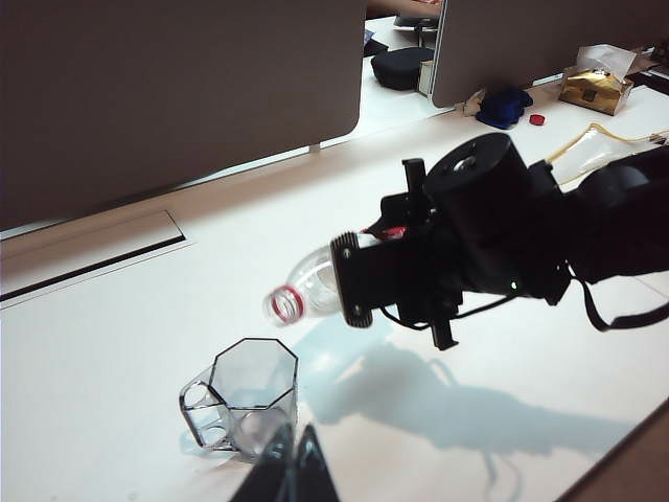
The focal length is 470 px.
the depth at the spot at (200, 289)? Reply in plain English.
Approximately 65.0 cm.
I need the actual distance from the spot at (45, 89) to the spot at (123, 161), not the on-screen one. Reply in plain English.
About 14.6 cm apart.
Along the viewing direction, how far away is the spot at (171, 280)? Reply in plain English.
I'd estimate 66.2 cm.
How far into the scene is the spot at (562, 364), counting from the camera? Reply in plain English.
The camera is 57.1 cm from the spot at (562, 364).
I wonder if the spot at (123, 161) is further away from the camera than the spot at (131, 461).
Yes
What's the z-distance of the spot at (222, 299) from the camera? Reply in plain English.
63.7 cm, roughly.
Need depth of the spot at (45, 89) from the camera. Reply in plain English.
About 61.3 cm.
